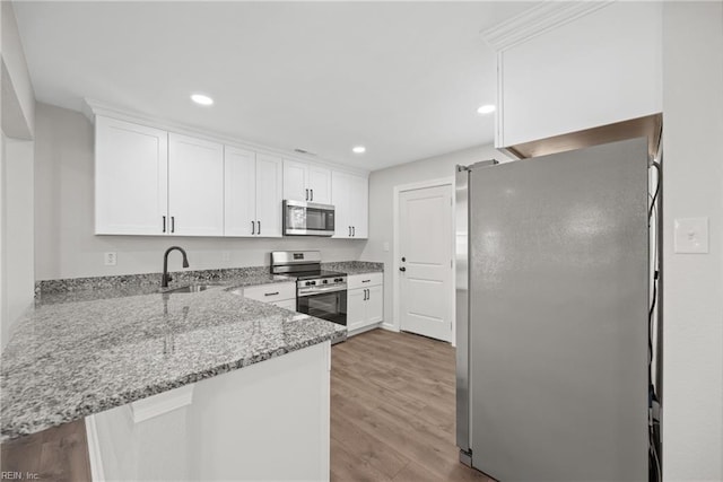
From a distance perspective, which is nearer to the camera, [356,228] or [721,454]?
[721,454]

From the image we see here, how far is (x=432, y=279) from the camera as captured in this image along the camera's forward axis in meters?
3.98

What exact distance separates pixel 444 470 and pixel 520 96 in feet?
6.82

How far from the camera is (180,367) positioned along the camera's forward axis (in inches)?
33.2

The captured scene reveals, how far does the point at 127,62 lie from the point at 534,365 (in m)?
2.86

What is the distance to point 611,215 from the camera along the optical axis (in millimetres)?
1229

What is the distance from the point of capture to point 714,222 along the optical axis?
1.04 meters

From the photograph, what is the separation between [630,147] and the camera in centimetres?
119

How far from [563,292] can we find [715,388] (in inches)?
20.7

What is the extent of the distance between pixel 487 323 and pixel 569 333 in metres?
0.37

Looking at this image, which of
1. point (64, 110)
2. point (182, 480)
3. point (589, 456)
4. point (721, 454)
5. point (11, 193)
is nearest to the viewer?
point (182, 480)

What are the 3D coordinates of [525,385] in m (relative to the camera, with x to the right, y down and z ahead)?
(0.79, 0.70, 1.45)

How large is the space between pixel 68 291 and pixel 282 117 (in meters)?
2.29

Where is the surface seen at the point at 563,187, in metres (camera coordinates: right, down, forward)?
(0.90, -0.24, 1.35)

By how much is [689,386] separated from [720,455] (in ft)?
0.76

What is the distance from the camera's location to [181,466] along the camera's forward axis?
836 mm

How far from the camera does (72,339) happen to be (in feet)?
3.61

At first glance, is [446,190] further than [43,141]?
Yes

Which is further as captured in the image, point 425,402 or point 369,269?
point 369,269

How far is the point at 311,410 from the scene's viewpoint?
1160mm

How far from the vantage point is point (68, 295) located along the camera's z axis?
2295mm

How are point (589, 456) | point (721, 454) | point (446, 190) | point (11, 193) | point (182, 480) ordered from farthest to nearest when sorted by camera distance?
point (446, 190)
point (11, 193)
point (589, 456)
point (721, 454)
point (182, 480)

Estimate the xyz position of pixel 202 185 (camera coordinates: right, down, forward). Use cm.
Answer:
(-157, -55, 297)
